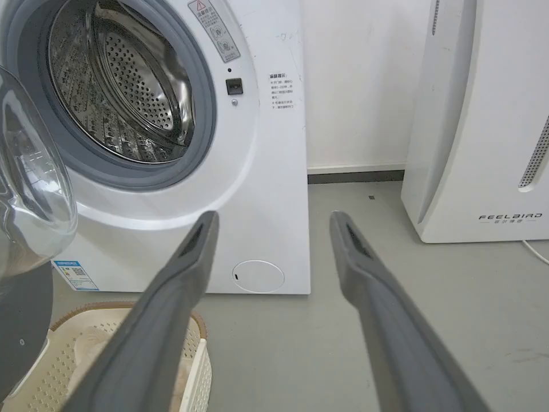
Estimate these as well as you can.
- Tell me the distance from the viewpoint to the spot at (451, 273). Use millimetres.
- about 681 millimetres
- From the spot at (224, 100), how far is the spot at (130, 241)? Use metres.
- about 0.363 metres
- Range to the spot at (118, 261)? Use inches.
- about 24.4 inches
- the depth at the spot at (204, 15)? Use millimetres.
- about 347 millimetres
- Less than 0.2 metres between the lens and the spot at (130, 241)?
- nope
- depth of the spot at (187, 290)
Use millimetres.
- about 79 millimetres
